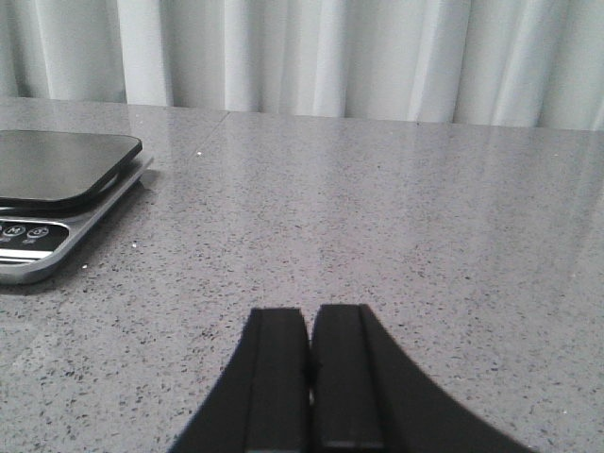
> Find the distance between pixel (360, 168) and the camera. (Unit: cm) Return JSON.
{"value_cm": 49.0}
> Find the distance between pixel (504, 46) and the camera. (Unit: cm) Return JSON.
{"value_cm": 65.2}
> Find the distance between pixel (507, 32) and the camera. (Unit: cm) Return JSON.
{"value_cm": 64.3}
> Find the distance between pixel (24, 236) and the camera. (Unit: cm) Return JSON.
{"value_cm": 28.5}
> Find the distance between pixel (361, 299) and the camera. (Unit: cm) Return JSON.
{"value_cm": 28.0}
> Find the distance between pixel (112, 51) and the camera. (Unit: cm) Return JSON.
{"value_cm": 71.1}
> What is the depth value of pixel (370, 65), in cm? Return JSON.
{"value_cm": 68.7}
